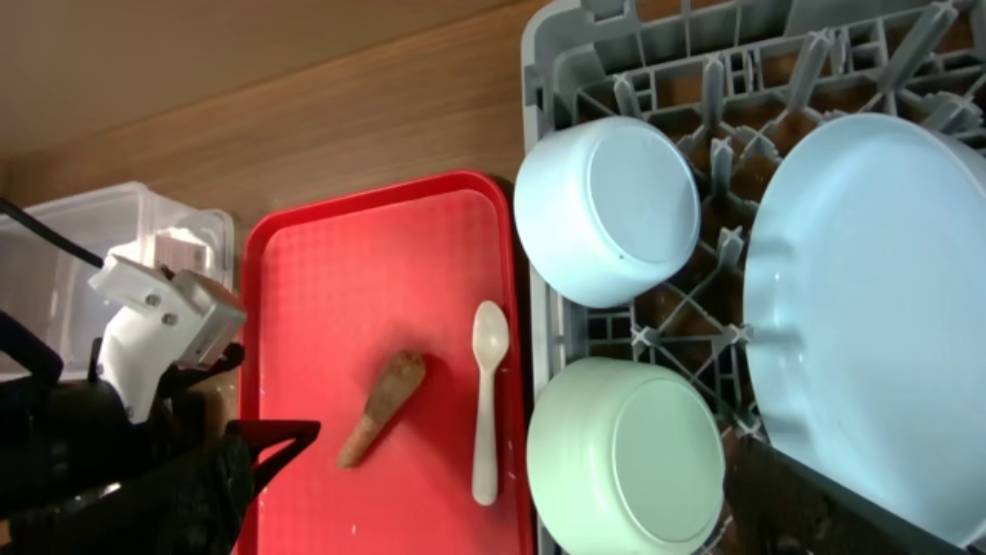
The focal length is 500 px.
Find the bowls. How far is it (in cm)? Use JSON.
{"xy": [607, 208], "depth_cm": 27.0}
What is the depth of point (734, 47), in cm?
36.5
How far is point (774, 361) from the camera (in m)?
0.303
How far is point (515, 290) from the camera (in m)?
0.401
